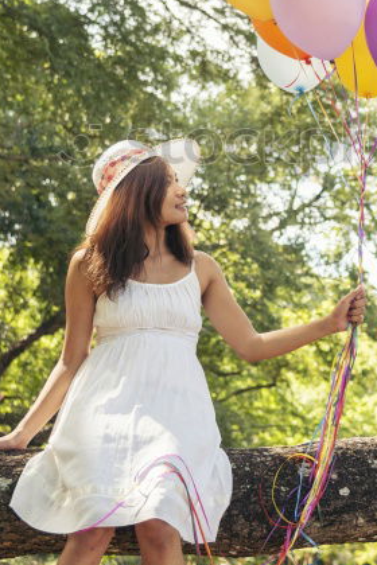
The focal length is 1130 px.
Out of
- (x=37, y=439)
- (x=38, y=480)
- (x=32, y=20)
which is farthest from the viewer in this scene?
(x=37, y=439)

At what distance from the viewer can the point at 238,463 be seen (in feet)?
13.1

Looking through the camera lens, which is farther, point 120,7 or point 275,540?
point 120,7

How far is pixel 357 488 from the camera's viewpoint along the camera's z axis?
13.2 feet

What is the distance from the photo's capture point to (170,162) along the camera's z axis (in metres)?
3.93

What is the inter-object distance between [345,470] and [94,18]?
22.9 ft

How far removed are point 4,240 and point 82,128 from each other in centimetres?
440

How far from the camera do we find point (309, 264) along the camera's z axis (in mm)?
16837

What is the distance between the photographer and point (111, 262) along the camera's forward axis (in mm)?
3743

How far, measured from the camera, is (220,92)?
46.5 ft

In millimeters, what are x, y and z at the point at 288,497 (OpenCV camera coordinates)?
(345, 726, 3953)

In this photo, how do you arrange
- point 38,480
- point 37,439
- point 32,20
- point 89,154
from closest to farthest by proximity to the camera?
point 38,480 → point 32,20 → point 89,154 → point 37,439

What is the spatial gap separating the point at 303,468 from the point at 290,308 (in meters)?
14.0

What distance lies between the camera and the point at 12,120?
11.3m

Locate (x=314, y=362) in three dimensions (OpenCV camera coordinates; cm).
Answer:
(197, 124, 1781)

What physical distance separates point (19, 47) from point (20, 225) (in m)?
3.94

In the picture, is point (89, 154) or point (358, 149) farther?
point (89, 154)

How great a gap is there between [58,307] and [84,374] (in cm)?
1038

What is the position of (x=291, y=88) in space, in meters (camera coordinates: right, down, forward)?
(0.45, -0.86, 4.95)

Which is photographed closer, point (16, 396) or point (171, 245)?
point (171, 245)

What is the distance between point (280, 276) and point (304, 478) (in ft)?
33.6

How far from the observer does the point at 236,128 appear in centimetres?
1423

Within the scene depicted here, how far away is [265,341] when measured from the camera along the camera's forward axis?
3897 mm
